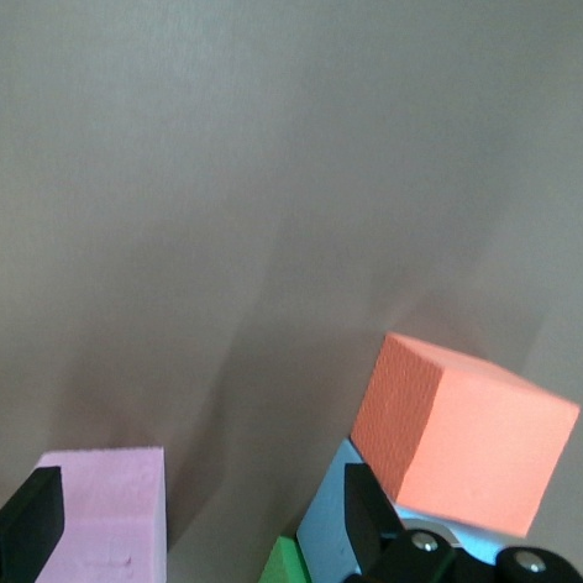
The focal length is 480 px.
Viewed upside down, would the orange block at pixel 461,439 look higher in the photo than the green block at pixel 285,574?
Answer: no
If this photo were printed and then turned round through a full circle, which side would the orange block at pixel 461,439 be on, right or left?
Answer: right
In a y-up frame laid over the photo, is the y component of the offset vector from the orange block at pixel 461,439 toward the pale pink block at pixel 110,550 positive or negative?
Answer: negative
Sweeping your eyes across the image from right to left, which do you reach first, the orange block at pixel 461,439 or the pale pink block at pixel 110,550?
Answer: the orange block
